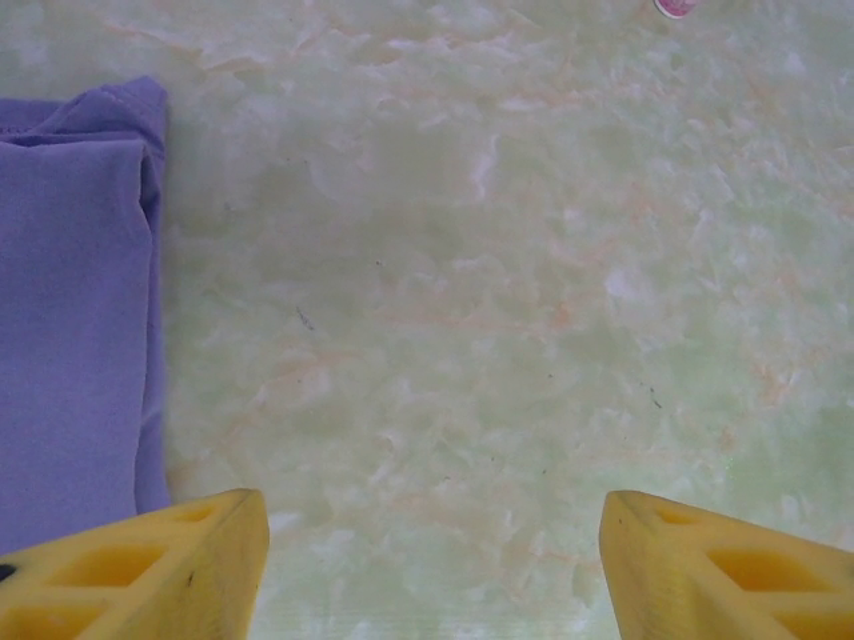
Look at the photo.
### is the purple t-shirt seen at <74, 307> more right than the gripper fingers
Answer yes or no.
No.

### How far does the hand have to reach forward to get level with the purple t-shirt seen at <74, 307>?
9.0cm.

